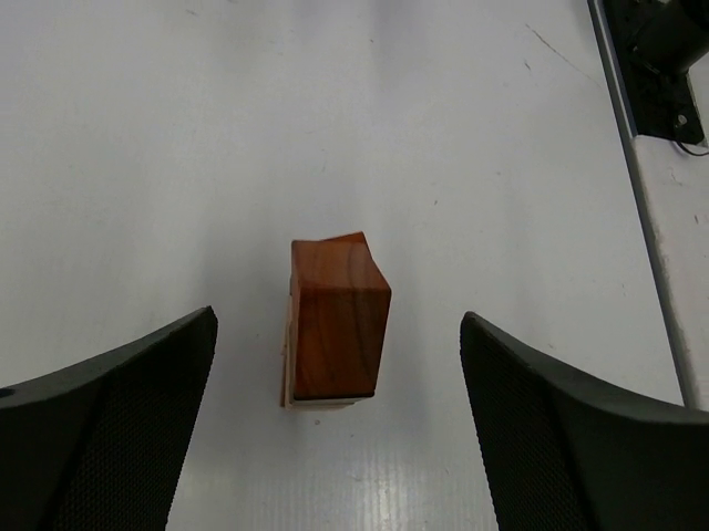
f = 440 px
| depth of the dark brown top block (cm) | 16.3 |
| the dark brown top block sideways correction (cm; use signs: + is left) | -0.1 |
